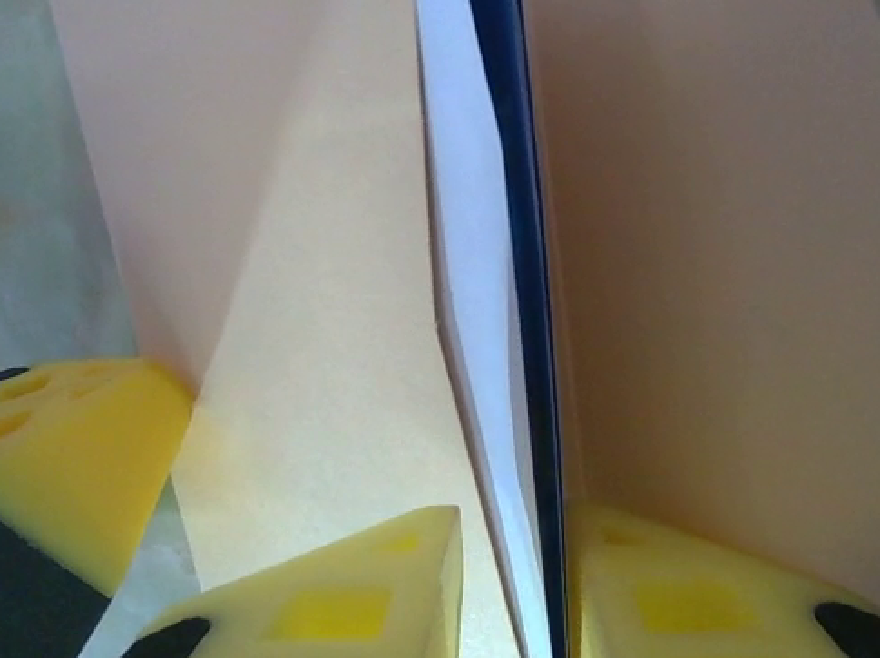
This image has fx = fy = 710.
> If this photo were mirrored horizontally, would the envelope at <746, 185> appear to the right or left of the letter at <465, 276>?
left
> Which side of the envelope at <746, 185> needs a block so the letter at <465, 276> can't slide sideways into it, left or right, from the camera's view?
left
